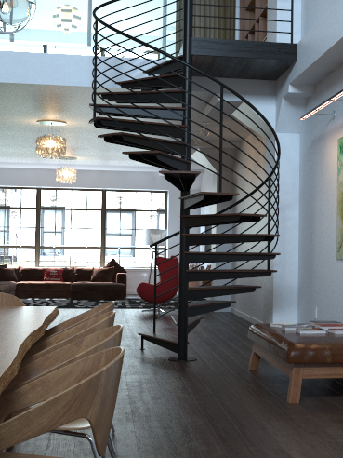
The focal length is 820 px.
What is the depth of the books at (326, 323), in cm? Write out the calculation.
Opposite edges: (313, 324), (342, 324)
Real size: about 27.6 cm
Size in the image = 342 - 313 = 29 px
Distance from the camera = focal length * real size / size in the image = 820 * 27.6 / 29 = 780.4 cm
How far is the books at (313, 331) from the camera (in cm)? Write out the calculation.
Opposite edges: (295, 332), (327, 331)
Real size: about 26.3 cm
Size in the image = sqrt((327 - 295)^2 + (332 - 331)^2) = 32 px
Distance from the camera = focal length * real size / size in the image = 820 * 26.3 / 32 = 673.9 cm
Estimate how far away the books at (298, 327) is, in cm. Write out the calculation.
Opposite edges: (283, 328), (313, 327)
Real size: about 26.1 cm
Size in the image = sqrt((313 - 283)^2 + (328 - 327)^2) = 30 px
Distance from the camera = focal length * real size / size in the image = 820 * 26.1 / 30 = 713.4 cm
